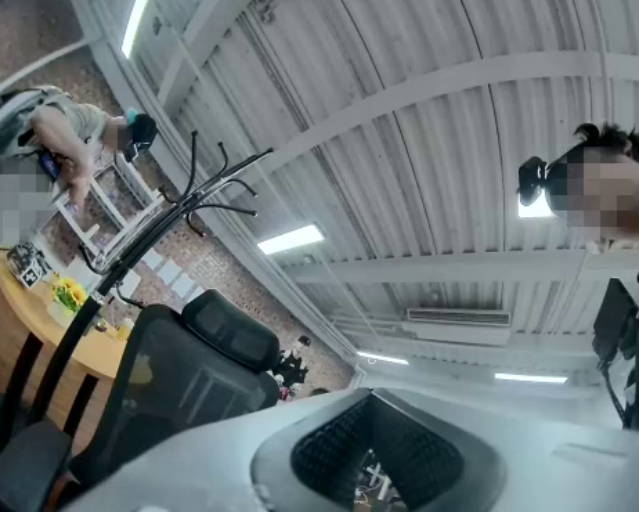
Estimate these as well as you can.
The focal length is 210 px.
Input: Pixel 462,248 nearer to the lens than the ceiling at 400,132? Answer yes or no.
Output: no
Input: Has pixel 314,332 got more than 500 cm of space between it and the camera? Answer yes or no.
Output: no
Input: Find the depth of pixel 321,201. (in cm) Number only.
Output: 220.3
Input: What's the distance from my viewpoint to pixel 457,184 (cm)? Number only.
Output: 135.3
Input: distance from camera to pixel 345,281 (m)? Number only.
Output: 2.690
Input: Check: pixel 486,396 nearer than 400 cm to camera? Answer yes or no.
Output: yes
